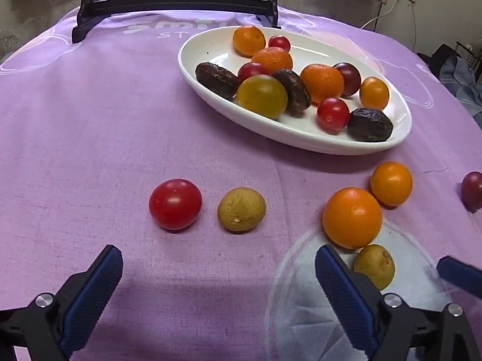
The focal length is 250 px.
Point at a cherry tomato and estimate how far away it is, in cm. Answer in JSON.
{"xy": [175, 203], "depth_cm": 13.5}
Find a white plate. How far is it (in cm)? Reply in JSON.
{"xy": [211, 45], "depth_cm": 28.0}
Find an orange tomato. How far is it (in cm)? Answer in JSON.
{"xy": [353, 214], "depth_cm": 12.9}
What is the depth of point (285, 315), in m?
0.12
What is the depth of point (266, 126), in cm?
16.2
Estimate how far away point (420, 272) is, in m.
0.13
